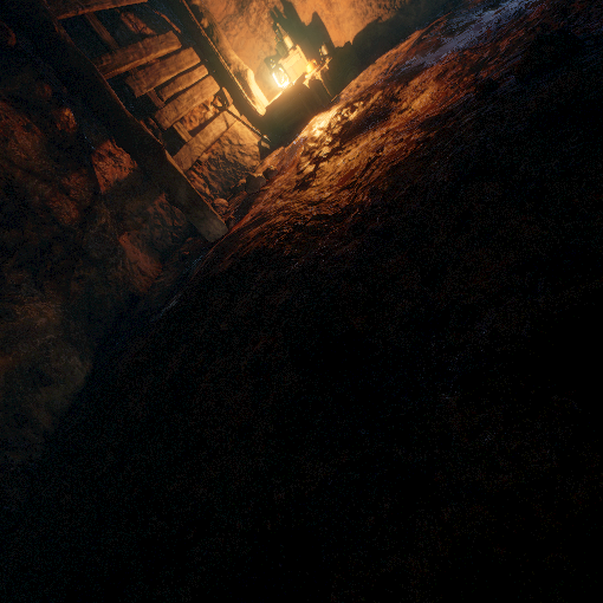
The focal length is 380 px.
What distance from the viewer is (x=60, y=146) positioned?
404 centimetres

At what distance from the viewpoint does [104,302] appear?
4.35 metres

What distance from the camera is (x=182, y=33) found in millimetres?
6295

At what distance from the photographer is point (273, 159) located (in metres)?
5.92

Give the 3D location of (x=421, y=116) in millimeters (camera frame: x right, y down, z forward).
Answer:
(1060, -1655, 3489)

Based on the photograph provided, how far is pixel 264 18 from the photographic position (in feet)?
24.7

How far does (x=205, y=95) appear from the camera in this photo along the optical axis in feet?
19.5

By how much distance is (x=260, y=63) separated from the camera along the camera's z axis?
8068 mm

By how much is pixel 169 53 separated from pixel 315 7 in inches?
124

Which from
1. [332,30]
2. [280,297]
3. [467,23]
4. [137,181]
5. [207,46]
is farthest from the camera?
[332,30]

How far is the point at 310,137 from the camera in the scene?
5130mm

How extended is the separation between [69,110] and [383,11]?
5632mm

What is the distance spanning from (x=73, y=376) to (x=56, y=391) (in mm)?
269

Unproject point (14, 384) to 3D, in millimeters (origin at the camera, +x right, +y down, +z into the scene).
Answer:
(-2516, 727, 3123)

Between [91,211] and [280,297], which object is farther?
[91,211]

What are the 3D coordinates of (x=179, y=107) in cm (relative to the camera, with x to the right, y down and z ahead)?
(-175, -278, 530)

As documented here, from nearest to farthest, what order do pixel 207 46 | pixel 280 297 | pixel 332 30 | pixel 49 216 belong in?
pixel 280 297 < pixel 49 216 < pixel 207 46 < pixel 332 30

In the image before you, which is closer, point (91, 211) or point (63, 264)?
point (63, 264)

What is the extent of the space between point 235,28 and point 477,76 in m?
6.34

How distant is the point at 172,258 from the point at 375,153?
11.0ft

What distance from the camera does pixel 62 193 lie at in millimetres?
4002

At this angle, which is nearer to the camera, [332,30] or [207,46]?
[207,46]

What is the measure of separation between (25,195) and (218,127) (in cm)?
319
